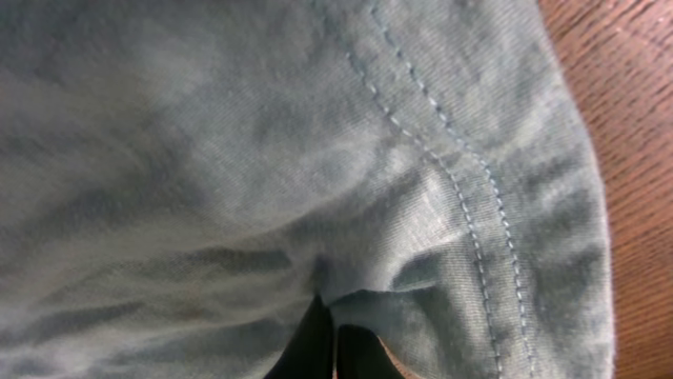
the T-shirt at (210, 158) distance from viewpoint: 6.8 cm
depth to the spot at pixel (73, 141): 7.1 cm
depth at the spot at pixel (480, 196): 6.6 cm
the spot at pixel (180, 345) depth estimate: 11.4 cm
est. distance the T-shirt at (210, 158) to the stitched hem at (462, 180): 4.9 cm
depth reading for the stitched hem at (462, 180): 6.5 cm
